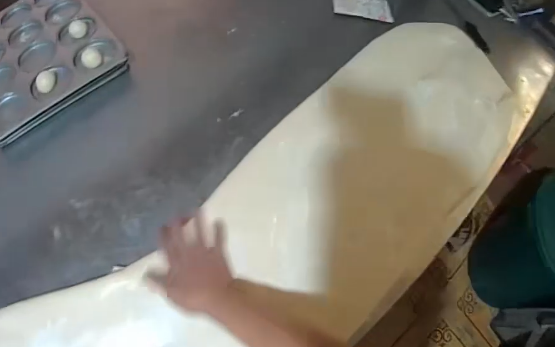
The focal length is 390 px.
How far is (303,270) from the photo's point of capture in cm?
61.4

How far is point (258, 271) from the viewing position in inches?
23.78

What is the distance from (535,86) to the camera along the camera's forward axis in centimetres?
100.4

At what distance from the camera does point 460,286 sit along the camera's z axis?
4.849ft

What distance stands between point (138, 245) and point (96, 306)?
0.432 feet

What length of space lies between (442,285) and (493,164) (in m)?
0.855

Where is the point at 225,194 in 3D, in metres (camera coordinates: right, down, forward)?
(-0.091, 0.037, 0.673)

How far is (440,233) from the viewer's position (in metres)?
0.715

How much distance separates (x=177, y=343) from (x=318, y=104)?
0.520 metres

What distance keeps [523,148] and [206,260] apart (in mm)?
1542

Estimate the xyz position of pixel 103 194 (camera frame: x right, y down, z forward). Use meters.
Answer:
(-0.323, 0.038, 0.665)

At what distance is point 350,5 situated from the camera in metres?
0.969

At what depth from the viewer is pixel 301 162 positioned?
71.1 cm

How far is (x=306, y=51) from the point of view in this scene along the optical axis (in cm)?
118.6

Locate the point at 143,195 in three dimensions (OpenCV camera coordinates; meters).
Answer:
(-0.245, 0.041, 0.674)

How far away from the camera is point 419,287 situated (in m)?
1.457
